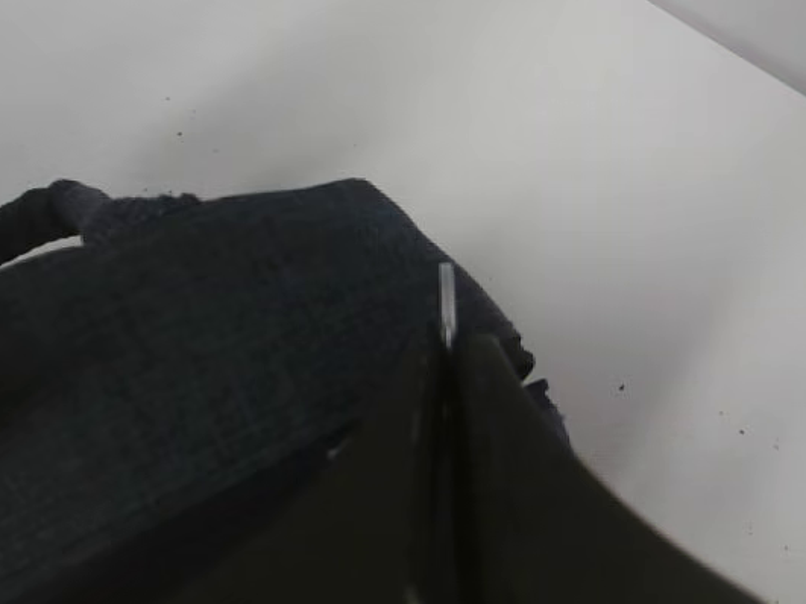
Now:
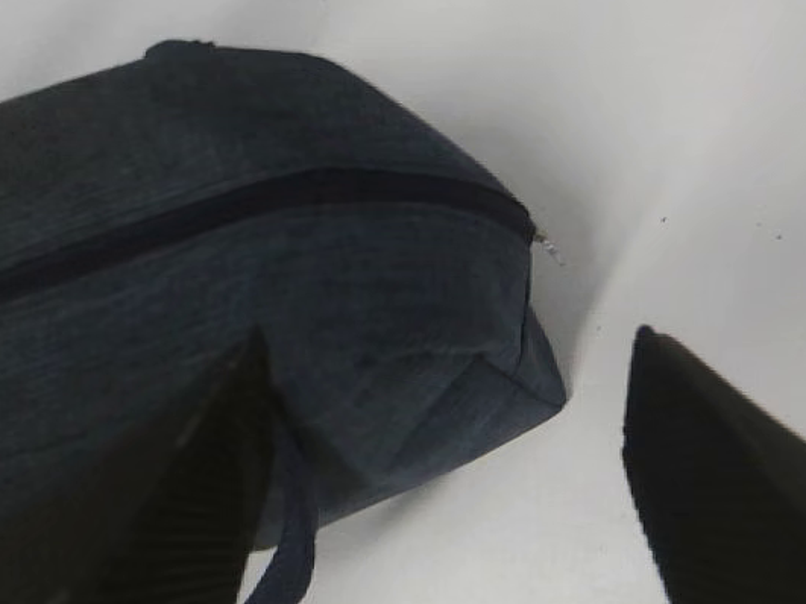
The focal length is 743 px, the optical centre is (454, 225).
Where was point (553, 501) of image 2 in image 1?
out of view
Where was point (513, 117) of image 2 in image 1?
[473, 223]
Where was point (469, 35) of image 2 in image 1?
[435, 122]
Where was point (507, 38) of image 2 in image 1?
[477, 135]
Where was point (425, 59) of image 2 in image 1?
[381, 136]
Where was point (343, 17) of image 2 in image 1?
[291, 67]
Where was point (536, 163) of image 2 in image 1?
[494, 280]
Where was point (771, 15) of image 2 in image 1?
[752, 176]
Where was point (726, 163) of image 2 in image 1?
[698, 322]
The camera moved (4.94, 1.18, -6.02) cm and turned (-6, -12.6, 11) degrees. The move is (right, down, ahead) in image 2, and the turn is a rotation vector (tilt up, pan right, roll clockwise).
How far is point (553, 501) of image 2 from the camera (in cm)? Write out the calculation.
Match in image 1: out of view, so can't triangulate
Estimated depth ≈ 33.2 cm
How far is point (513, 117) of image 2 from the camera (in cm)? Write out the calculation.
Match in image 1: (473, 223)
Lens distortion: small
With the camera's turn undone = (473, 223) rotated by (6, 12.6, -11) degrees = (631, 124)
Disparity in x = 631 - 513 = 118 px
Pixels from centre = 631 - 454 = 177 px
Depth = (focal length · move right - pixels from centre · move ahead) / disparity = (743 · 4.94 - 177 · (-6.02)) / 118 = (3670.42 - (-1065.54)) / 118 = 4735.96 / 118 = 40.1 cm
